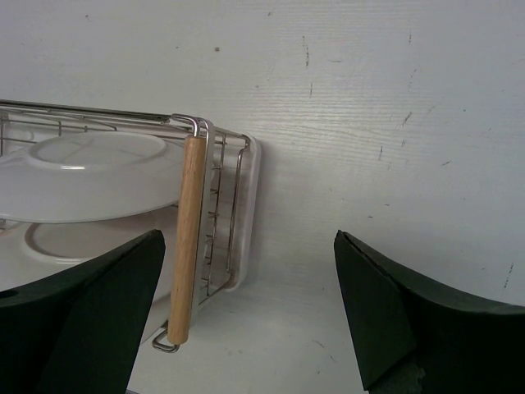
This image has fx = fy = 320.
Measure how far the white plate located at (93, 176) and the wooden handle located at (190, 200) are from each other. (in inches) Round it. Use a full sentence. The Euclidean distance from the white plate located at (93, 176) to the wooden handle located at (190, 200) measures 3 in.
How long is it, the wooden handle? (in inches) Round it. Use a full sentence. The overall length of the wooden handle works out to 6 in.
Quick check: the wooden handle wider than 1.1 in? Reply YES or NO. NO
